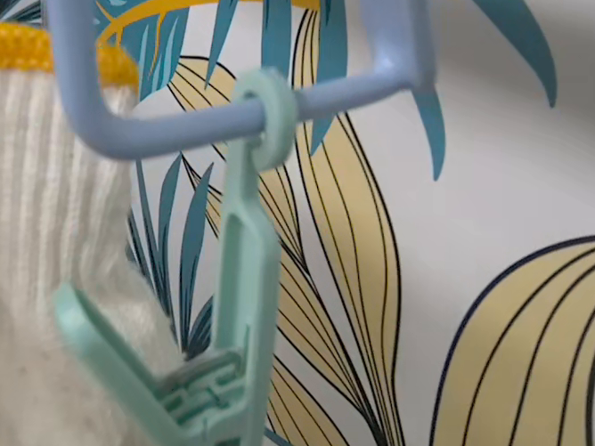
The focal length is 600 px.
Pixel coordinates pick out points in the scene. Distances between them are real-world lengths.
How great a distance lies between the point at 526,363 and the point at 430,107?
110mm

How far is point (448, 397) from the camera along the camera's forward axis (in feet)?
0.994

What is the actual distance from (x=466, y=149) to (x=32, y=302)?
0.696 ft

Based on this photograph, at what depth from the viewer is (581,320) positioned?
25.3cm

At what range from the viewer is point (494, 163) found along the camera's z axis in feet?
0.893

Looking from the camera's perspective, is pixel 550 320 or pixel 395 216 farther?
pixel 395 216

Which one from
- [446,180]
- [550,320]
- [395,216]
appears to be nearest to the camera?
[550,320]

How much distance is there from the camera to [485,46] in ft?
0.884

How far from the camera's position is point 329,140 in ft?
1.133

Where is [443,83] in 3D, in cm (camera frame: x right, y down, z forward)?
(6.0, -5.7, 28.6)

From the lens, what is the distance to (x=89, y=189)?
0.107 m

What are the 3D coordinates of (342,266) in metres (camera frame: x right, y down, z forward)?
(0.021, 0.023, 0.349)

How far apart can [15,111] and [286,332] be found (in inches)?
12.23

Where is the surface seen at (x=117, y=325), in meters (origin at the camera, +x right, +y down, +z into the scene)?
(-0.038, 0.020, 0.120)

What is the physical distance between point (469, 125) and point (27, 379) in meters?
0.215

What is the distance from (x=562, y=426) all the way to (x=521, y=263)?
62 mm

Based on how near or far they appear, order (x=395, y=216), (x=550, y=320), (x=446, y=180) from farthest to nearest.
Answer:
1. (x=395, y=216)
2. (x=446, y=180)
3. (x=550, y=320)

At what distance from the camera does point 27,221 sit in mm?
108

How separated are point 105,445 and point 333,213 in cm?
23.5

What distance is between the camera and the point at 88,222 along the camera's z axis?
0.110m

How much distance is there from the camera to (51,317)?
4.55 inches

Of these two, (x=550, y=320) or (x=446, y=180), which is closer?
(x=550, y=320)

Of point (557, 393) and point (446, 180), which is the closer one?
point (557, 393)
